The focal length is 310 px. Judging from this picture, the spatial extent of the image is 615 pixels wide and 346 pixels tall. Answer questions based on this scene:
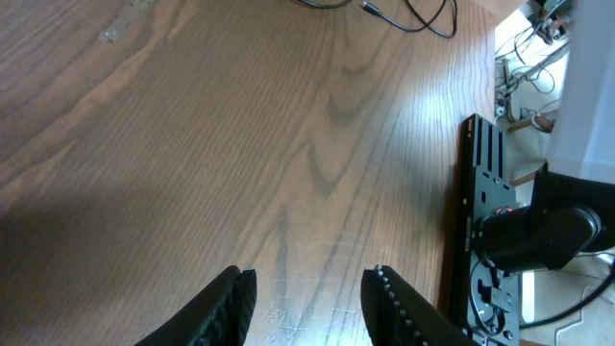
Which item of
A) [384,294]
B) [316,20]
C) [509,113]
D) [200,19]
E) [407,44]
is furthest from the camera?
[509,113]

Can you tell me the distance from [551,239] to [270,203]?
0.833 ft

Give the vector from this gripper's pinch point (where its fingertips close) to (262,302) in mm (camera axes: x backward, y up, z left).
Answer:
(-166, -74, 39)

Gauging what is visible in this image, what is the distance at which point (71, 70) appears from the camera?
0.273 m

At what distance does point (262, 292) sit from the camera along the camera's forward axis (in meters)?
0.264

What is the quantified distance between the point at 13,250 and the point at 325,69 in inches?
13.51

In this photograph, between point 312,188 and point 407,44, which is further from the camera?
point 407,44

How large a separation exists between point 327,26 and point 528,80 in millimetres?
2706

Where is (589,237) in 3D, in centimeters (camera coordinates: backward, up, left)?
(-24.9, -5.2, -22.5)

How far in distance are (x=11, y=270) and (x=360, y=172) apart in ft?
1.000

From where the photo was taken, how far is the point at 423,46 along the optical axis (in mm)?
511

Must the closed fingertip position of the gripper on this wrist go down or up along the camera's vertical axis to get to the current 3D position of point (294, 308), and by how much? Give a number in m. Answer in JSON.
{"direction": "down", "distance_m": 0.084}

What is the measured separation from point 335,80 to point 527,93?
8.654 ft

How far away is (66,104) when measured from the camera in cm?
26.0

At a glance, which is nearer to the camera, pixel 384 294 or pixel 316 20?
pixel 384 294

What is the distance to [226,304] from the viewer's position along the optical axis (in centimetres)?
7.8

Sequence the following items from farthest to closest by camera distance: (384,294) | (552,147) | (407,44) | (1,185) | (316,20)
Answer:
(407,44), (316,20), (552,147), (1,185), (384,294)

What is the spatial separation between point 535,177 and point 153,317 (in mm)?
338

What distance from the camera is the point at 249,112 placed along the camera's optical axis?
329 mm

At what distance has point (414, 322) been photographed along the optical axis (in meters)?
0.063

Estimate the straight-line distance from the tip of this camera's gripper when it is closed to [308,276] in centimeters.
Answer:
20.0

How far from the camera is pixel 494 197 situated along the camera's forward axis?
389mm

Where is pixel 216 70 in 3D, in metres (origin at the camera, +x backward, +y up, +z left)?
(-0.333, 0.110, 0.100)

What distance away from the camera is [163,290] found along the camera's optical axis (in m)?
0.236

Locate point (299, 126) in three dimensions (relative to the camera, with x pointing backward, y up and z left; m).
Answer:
(-0.347, 0.052, 0.012)

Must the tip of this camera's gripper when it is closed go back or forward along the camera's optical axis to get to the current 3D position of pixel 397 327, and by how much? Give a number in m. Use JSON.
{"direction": "back", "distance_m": 0.020}

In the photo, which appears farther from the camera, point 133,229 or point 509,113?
point 509,113
